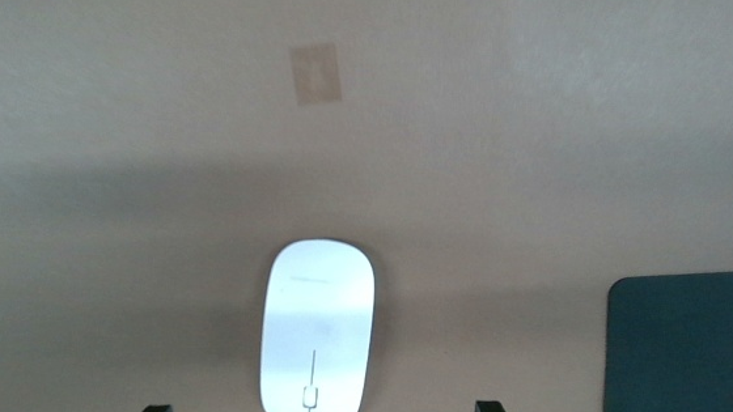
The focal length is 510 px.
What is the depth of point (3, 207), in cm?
27.6
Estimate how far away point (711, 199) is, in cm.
27.7
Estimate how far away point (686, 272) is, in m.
0.286
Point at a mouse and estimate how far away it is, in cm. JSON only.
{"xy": [317, 335], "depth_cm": 28.5}
